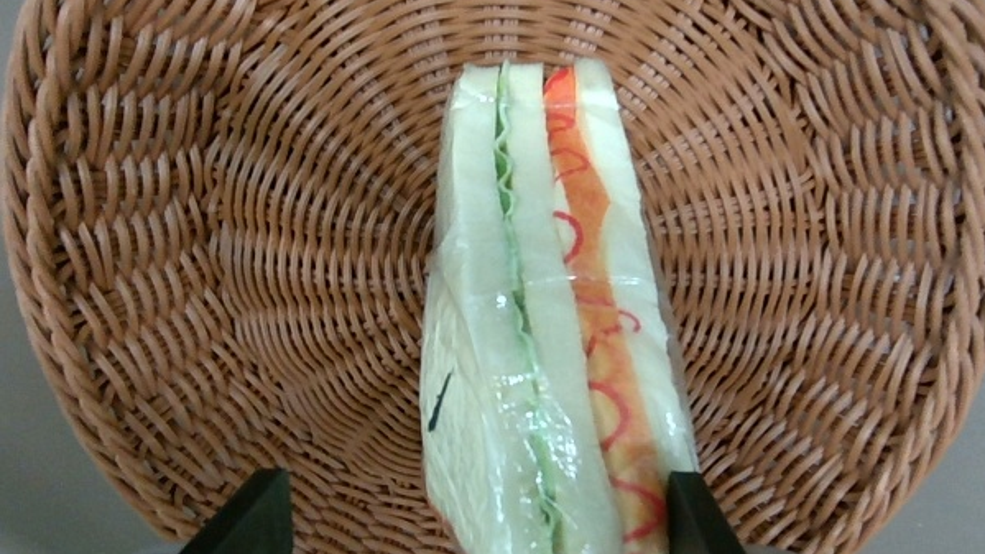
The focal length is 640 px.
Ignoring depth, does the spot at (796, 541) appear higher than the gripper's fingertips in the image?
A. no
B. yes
A.
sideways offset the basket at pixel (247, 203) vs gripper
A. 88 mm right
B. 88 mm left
B.
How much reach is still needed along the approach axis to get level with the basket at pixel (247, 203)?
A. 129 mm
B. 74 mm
B.
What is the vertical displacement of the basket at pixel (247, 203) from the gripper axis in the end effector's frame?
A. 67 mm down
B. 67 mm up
B.
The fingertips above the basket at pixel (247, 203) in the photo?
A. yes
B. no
B.
